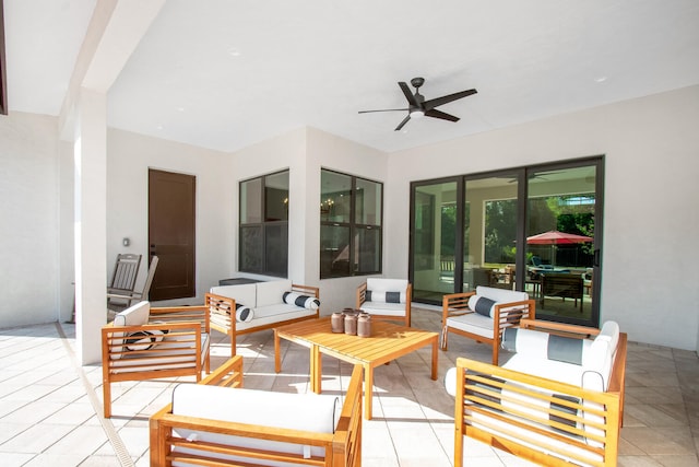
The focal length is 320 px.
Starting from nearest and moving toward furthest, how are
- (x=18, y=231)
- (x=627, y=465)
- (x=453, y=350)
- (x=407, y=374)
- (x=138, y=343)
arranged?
1. (x=627, y=465)
2. (x=138, y=343)
3. (x=407, y=374)
4. (x=453, y=350)
5. (x=18, y=231)

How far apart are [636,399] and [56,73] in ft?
21.1

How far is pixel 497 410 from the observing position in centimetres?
170

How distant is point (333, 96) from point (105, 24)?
2.37m

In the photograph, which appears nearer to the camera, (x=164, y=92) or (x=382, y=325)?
(x=382, y=325)

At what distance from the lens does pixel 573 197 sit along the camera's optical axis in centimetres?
470

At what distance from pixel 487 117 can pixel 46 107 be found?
627 centimetres

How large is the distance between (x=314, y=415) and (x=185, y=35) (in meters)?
3.23

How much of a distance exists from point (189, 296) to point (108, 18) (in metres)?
4.97

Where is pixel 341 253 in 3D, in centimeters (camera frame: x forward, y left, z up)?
(584, 15, -36)

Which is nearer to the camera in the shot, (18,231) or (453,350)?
(453,350)

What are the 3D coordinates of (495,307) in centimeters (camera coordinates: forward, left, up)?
(331, -149, -76)

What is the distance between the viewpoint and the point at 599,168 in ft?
14.6

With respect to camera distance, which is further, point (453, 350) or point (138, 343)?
point (453, 350)

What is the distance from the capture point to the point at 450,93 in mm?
4020

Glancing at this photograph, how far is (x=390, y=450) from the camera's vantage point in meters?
1.96

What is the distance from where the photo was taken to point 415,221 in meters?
6.40

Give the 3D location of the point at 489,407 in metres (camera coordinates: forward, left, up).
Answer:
(1.72, -0.75, -0.92)

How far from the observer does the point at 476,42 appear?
9.77 ft

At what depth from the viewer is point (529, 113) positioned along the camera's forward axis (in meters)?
4.65

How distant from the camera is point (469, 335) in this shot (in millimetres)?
3596

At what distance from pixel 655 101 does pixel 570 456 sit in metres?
4.69

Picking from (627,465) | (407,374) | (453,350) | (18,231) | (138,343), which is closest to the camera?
(627,465)
